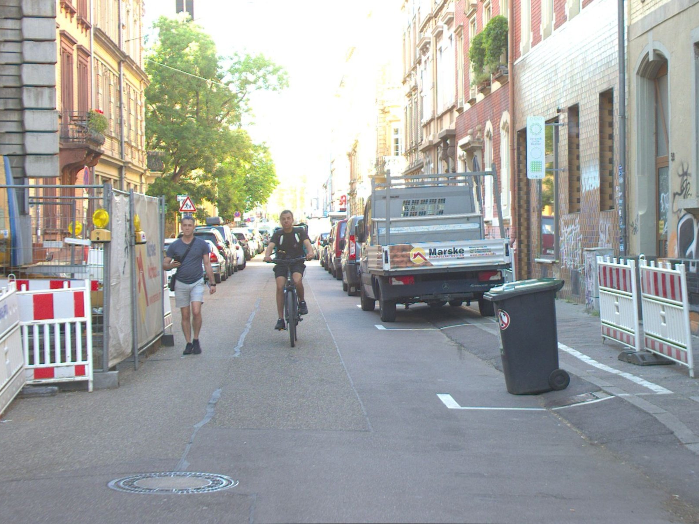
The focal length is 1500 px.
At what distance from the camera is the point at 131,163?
5784 cm

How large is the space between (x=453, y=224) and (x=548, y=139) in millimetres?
3940

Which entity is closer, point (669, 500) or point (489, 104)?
point (669, 500)

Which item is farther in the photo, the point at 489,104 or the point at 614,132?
the point at 489,104

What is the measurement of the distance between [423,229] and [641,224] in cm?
420

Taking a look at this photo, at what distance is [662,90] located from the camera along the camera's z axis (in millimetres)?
22705

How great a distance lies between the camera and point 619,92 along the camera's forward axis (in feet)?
82.4

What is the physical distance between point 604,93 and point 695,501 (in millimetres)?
17887

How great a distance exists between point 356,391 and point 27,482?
5.51 metres

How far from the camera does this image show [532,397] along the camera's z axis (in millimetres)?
14168

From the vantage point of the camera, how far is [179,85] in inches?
3152

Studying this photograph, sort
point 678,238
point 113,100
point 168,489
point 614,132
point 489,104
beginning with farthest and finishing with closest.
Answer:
point 113,100
point 489,104
point 614,132
point 678,238
point 168,489

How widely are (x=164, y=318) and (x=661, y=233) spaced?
825 centimetres

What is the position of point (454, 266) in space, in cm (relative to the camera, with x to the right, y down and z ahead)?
(170, 7, 2411)

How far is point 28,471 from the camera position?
980 cm

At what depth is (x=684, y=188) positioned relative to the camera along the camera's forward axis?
20.8 meters

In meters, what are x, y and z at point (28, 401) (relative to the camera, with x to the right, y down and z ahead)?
(-2.98, 1.29, 13.90)

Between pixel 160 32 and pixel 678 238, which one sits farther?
pixel 160 32

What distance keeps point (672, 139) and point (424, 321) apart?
17.9ft

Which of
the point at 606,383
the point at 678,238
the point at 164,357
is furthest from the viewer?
the point at 678,238

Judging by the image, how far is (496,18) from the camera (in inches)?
1602

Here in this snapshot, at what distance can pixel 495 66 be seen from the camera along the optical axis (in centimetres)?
3975

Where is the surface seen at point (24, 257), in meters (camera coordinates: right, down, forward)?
(-3.69, -0.05, 17.05)
